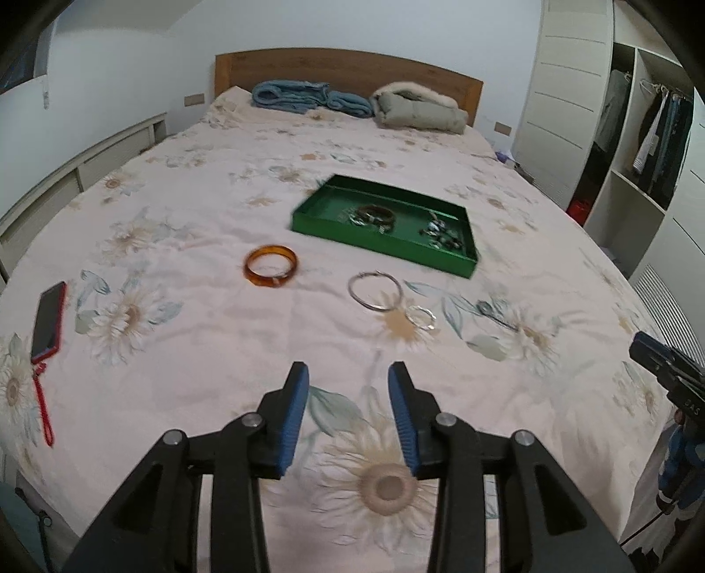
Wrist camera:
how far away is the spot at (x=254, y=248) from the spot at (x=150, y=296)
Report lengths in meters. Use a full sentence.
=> The Euclidean distance from the spot at (x=150, y=296) to the spot at (x=254, y=248) measures 0.173 meters.
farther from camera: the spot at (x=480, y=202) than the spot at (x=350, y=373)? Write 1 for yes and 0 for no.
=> 1
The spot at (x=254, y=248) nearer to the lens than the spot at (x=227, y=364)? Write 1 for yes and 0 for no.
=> 0
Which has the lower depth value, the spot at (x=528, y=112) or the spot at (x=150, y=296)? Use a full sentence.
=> In the comparison between the spot at (x=528, y=112) and the spot at (x=150, y=296), the closer to the camera is the spot at (x=150, y=296).
